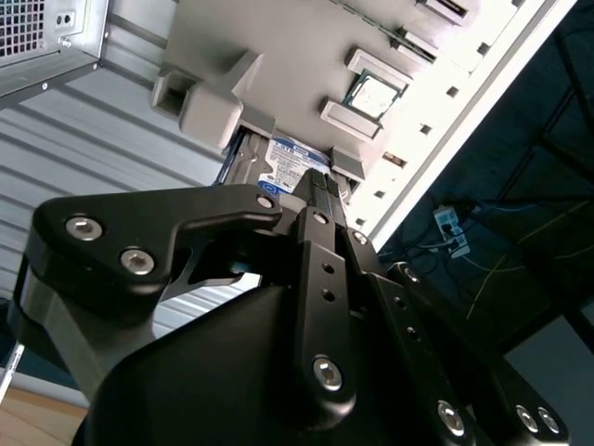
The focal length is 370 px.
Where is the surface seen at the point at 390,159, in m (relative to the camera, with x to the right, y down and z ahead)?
(0.096, -0.063, 0.372)

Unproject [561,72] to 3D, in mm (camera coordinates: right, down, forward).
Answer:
(763, -427, 1040)

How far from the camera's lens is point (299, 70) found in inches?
12.53

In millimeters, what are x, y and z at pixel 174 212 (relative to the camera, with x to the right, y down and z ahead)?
(-30, -2, 89)

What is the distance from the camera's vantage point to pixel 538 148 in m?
1.165

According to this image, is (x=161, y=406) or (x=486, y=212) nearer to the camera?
(x=161, y=406)

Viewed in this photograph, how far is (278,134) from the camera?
1.112ft

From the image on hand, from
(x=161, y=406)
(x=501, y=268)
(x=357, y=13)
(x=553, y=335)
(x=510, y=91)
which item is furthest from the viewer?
(x=553, y=335)

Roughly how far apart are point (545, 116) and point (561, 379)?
1.048 metres

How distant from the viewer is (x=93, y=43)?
0.309 metres

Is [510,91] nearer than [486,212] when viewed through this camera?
Yes

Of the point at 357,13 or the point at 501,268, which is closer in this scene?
the point at 357,13

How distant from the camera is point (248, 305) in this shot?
0.265 ft

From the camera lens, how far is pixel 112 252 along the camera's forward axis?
2.77 inches

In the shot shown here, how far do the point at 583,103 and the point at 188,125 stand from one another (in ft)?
3.715

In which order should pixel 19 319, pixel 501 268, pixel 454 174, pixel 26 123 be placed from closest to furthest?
pixel 19 319 → pixel 26 123 → pixel 454 174 → pixel 501 268

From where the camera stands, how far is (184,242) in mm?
90

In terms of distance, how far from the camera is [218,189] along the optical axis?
0.353 ft

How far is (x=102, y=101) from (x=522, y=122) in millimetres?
1194

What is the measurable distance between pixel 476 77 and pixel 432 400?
0.329 m

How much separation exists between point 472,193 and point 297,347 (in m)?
1.354

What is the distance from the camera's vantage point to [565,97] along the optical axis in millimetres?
1076

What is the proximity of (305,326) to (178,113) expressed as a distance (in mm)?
280
